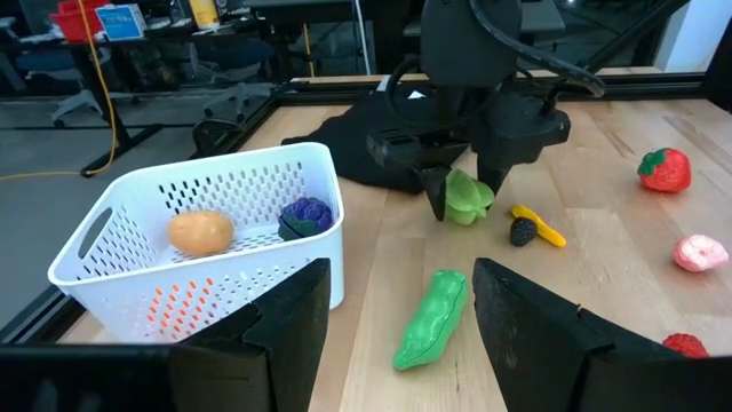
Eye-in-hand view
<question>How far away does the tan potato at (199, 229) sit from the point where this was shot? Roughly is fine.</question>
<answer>Around 34 centimeters</answer>
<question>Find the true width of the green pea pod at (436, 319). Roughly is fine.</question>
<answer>Around 3 centimeters</answer>
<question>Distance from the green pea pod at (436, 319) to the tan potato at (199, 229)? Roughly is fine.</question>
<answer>Around 23 centimeters</answer>
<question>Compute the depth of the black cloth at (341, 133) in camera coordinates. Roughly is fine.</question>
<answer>Around 54 centimeters</answer>
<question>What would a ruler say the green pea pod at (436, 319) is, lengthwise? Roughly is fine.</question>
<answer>Around 8 centimeters</answer>
